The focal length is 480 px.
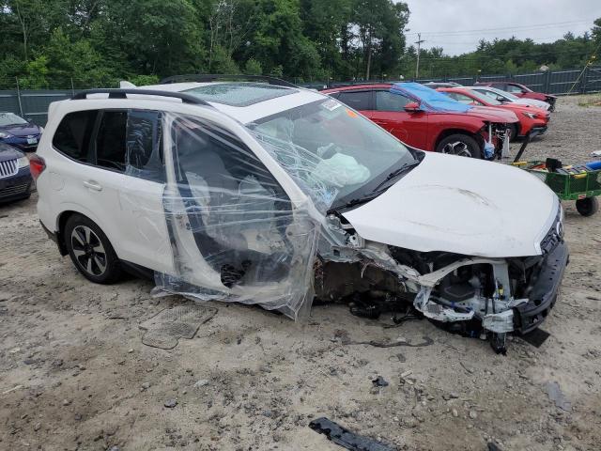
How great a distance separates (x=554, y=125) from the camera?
1529cm

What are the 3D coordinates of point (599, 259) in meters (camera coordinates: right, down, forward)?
(2.76, 0.32, 4.44)

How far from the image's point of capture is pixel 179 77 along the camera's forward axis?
16.5ft

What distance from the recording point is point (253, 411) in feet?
9.00

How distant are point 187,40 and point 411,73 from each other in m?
44.4

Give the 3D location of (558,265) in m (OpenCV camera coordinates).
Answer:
(1.67, 0.26, 3.12)

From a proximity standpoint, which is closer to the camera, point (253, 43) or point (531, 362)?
point (531, 362)

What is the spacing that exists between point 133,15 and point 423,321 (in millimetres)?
35247

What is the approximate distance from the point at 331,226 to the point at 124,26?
3638cm

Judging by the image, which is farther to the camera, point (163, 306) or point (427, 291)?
point (163, 306)

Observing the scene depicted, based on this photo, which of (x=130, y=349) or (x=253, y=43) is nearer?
(x=130, y=349)

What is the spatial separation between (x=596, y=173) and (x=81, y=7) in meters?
37.5

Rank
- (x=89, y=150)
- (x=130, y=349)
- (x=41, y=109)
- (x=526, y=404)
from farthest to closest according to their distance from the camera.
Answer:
1. (x=41, y=109)
2. (x=89, y=150)
3. (x=130, y=349)
4. (x=526, y=404)

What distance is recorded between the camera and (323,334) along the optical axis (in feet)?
11.0

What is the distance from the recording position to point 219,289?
11.9 ft

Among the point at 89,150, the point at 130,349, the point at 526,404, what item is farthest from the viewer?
the point at 89,150

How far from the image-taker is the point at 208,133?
11.4 feet

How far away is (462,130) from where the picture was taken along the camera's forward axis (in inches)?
320

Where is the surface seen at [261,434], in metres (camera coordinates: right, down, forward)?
(-0.21, 1.12, 2.58)

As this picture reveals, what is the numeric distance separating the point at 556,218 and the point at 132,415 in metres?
2.91

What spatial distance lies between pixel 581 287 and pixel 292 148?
8.47 ft

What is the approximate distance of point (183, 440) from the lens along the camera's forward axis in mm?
2572

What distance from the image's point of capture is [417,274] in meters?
2.94
